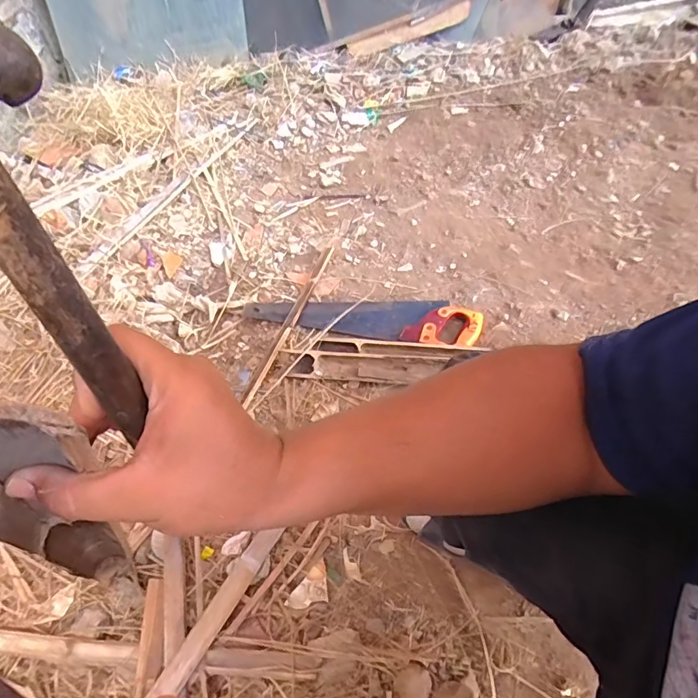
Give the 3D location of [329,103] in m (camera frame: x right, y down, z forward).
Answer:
(-0.072, -0.886, 1.703)

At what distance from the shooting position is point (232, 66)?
1.889 meters

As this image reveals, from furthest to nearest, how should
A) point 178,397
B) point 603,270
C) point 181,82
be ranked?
point 181,82 > point 603,270 > point 178,397

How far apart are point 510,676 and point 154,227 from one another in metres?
1.277

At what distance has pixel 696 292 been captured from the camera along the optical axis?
44.68 inches

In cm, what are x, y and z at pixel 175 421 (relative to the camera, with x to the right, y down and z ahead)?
(-8.2, 3.4, 21.8)

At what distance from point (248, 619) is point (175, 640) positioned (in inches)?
4.07

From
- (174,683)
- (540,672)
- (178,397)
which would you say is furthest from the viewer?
(540,672)

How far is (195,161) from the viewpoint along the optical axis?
4.969 feet

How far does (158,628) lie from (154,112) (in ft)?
5.436

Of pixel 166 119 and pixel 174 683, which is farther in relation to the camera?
pixel 166 119

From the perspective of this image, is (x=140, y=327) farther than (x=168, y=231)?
No

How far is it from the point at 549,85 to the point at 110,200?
171.2 centimetres

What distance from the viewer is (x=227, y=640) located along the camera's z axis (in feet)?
2.122

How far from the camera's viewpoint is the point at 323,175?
1496mm

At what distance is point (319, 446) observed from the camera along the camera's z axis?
0.842 feet

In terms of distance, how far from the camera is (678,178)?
4.786 ft

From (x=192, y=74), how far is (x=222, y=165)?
667mm

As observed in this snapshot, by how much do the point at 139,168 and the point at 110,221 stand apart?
1.015 ft

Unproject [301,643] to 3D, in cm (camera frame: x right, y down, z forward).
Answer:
(-6.9, 42.4, 66.2)

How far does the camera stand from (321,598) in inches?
27.83

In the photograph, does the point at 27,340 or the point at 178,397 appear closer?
the point at 178,397

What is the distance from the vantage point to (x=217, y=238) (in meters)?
1.280
